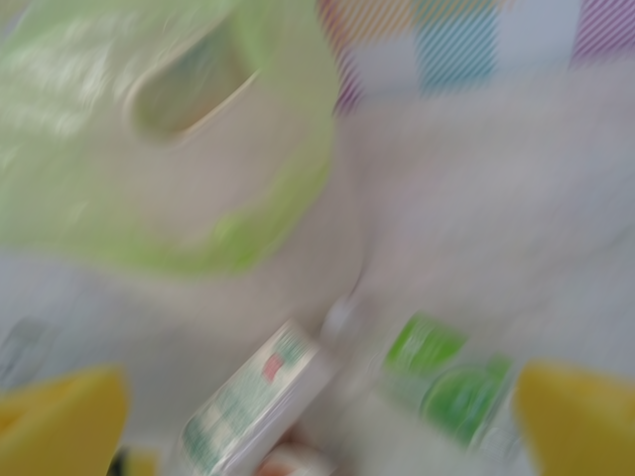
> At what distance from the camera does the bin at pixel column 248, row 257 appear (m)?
It's 0.233 m away.
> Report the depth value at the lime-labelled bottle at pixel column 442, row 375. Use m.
Roughly 0.257 m.
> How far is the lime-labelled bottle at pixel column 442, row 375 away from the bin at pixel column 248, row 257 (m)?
Close to 0.149 m.
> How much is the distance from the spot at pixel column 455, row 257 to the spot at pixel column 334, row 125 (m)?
It comes to 0.201 m.
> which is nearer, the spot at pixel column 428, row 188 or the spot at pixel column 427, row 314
The spot at pixel column 427, row 314 is in front.
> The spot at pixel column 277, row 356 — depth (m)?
0.291 m or so.
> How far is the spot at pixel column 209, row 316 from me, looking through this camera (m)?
The camera is 0.294 m from the spot at pixel column 209, row 316.
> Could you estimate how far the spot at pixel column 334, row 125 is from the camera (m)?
I'd estimate 0.229 m.
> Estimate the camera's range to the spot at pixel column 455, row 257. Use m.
Its depth is about 0.365 m.
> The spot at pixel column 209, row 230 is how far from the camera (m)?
Estimated at 0.210 m.
